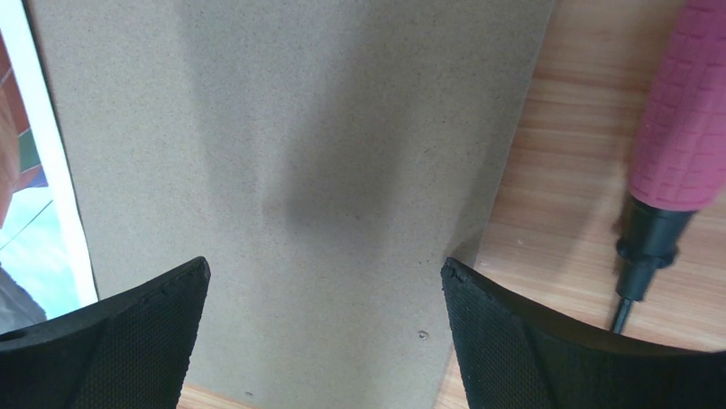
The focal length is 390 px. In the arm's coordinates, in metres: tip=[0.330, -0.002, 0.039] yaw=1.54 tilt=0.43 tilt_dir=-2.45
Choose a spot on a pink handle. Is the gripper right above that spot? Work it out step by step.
Pink handle: at (679, 153)
Going straight down, the gripper lands at: (340, 236)
Offset right in the image ≈ 0.097 m
Offset up in the image ≈ 0.056 m
Image right, in the arm's axes = (cos(yaw), sin(yaw)) = (cos(1.54), sin(1.54)) = (0.031, 1.000)
Image up, in the arm's axes = (-sin(yaw), cos(yaw)) = (-1.000, 0.031)
Move = offset right · image right + offset up · image up = 0.097 · (0.031, 1.000) + 0.056 · (-1.000, 0.031) = (-0.053, 0.099) m
Goal = tip + move = (0.330, -0.002) + (-0.053, 0.099) = (0.277, 0.097) m
Length of the move = √((-0.053)² + 0.099²) = 0.112 m
Lined up (within 0.02 m)? 0.112 ≥ 0.02, so no
